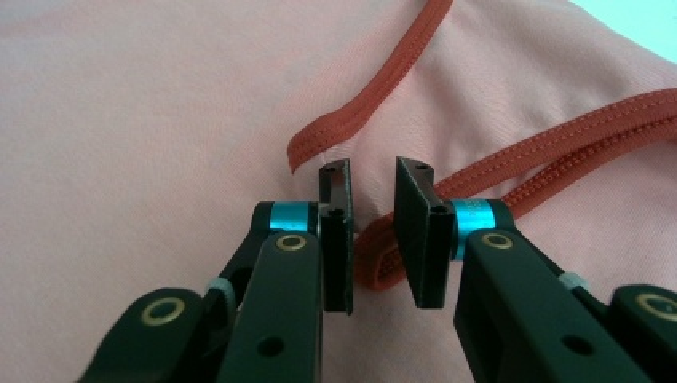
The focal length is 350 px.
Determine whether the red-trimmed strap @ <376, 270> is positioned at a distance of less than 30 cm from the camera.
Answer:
Yes
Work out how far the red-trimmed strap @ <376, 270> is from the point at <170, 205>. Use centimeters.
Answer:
Roughly 7.2 cm
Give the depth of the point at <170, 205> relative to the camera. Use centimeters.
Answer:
Roughly 11.7 cm
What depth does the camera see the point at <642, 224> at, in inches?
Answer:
Roughly 4.5 in
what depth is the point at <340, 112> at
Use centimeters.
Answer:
Roughly 12.9 cm
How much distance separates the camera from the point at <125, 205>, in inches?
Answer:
Roughly 4.6 in
